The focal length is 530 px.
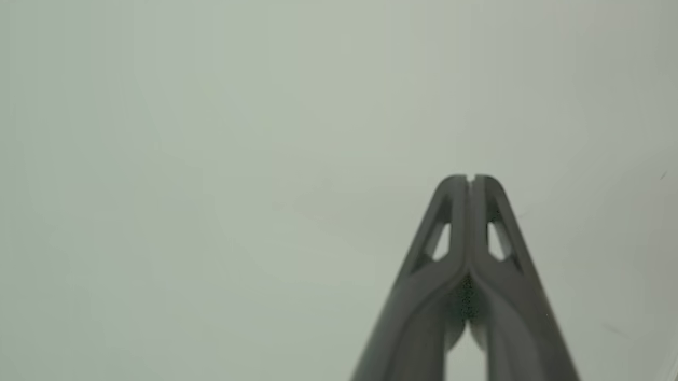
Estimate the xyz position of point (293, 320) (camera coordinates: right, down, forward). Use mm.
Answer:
(-62, 181, 786)

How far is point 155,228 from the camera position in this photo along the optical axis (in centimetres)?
72.2

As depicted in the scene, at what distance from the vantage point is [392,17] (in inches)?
20.59

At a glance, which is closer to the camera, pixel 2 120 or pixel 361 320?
pixel 2 120

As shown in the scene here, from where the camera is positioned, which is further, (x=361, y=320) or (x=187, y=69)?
(x=361, y=320)

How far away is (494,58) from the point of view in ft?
1.733

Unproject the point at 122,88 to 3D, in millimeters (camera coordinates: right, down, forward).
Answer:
(-225, -110, 616)

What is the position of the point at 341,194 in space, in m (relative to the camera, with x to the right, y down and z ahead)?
(0.002, 0.004, 0.654)

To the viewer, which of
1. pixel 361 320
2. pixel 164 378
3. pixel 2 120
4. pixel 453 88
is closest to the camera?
pixel 453 88

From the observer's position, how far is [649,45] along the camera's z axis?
49.1cm

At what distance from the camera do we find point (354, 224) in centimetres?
67.6

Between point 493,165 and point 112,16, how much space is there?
42.3 cm

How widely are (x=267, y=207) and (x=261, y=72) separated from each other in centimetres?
17.5

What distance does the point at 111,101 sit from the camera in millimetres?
627

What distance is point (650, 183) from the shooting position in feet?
1.907

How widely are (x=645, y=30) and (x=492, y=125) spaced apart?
194 millimetres

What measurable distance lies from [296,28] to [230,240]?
297mm

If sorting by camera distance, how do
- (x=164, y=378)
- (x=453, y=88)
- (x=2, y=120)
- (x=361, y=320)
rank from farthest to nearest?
(x=164, y=378)
(x=361, y=320)
(x=2, y=120)
(x=453, y=88)

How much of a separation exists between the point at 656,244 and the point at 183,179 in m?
0.603

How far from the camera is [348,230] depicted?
0.683 m

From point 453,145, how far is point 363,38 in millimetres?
157

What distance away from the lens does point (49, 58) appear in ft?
1.997

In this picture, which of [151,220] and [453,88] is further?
[151,220]
